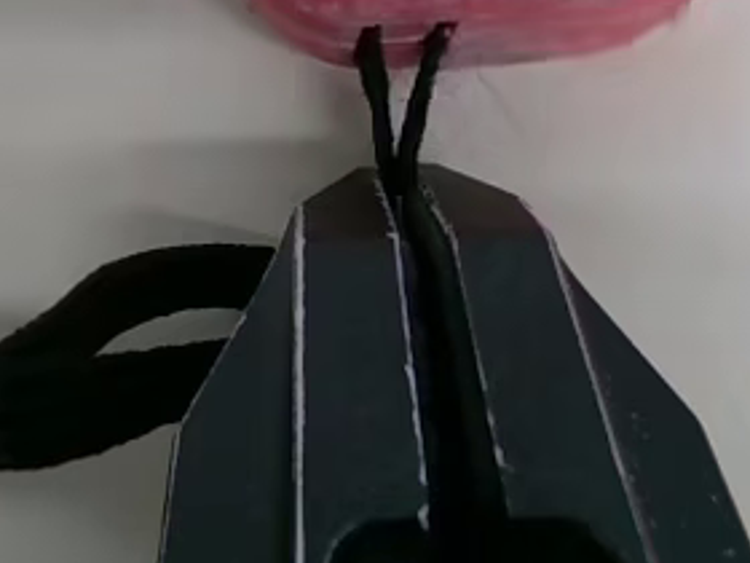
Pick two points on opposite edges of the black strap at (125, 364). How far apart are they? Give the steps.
Actual size ≈ 1.5 cm
Endpoints: (91, 277), (151, 429)
Size in pixels = √((151 - 91)² + (429 - 277)²) = 163 px
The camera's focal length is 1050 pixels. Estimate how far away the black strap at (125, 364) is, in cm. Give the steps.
Distance = focal length × actual size / size in pixels = 1050 × 1.5 / 163 = 9.7 cm
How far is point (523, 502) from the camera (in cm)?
5.8
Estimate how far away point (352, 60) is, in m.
0.108
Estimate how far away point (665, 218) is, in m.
0.104
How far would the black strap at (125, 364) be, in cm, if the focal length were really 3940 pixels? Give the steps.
Distance = focal length × actual size / size in pixels = 3940 × 1.5 / 163 = 36.3 cm
